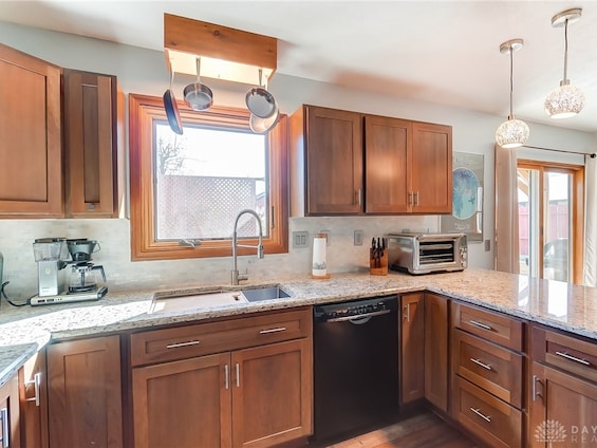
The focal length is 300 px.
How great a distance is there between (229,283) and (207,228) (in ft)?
1.37

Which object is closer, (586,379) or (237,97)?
(586,379)

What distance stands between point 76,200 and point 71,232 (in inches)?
13.8

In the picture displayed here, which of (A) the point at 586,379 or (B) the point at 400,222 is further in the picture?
(B) the point at 400,222

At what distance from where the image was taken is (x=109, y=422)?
1406 mm

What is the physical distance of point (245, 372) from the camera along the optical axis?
5.27 ft

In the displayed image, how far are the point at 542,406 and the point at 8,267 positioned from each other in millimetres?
2797

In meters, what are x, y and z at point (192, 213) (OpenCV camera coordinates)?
(-0.73, -0.07, 2.16)

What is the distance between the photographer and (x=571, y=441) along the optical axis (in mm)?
1242

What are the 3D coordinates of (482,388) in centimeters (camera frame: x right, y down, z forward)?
(102, 91, 164)

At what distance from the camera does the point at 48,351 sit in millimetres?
1323

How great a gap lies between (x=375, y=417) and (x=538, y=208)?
3.26 m

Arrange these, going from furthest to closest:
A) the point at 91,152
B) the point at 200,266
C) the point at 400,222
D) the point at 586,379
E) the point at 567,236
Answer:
1. the point at 567,236
2. the point at 400,222
3. the point at 200,266
4. the point at 91,152
5. the point at 586,379

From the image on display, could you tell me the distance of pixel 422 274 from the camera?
232cm

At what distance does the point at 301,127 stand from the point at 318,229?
0.80 m

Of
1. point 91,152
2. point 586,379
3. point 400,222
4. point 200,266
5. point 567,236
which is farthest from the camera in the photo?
point 567,236

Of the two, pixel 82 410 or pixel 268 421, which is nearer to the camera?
pixel 82 410

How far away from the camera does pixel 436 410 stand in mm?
2006

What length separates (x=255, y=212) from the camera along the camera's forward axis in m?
2.05

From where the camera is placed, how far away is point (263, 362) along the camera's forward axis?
5.38 ft

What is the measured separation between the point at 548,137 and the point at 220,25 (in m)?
3.80

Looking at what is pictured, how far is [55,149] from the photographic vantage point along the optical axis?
1.53 m

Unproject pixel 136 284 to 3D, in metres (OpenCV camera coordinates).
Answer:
(-1.02, 0.39, 1.99)
